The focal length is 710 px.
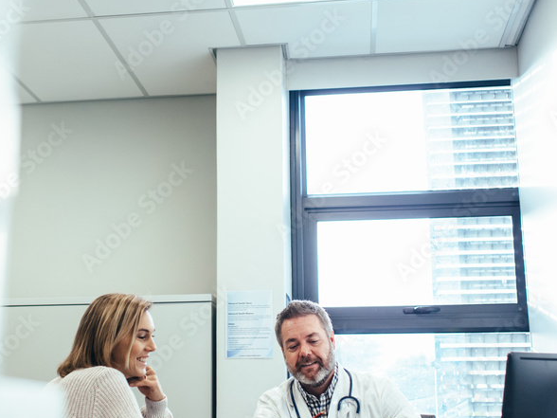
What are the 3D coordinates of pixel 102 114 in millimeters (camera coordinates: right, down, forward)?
(-1026, -553, 4106)

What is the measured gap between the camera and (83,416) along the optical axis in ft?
5.43

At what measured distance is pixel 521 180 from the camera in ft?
11.9

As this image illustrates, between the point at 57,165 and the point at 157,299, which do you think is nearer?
the point at 157,299

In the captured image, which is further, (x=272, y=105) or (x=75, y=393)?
(x=272, y=105)

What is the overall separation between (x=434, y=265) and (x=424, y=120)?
79 cm

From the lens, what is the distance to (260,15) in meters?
3.32

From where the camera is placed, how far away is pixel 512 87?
382 centimetres

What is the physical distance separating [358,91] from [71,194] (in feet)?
5.61

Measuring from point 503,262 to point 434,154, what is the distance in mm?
656

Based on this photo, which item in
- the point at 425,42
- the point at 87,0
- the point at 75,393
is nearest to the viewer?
the point at 75,393

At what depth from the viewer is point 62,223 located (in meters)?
3.98

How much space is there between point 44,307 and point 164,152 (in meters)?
1.13

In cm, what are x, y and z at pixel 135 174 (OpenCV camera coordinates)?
(-81, -19, 401)

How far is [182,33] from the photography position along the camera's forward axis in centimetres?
342

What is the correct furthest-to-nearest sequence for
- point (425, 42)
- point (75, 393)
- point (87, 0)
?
point (425, 42)
point (87, 0)
point (75, 393)

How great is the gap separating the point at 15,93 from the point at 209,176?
3.74m

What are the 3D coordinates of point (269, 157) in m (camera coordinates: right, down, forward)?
(-0.05, -0.25, 3.54)

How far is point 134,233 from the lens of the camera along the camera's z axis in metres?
3.93

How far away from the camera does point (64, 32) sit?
3.36 meters

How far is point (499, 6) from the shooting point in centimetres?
337

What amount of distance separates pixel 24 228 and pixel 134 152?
0.76 meters

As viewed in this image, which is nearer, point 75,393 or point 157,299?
point 75,393
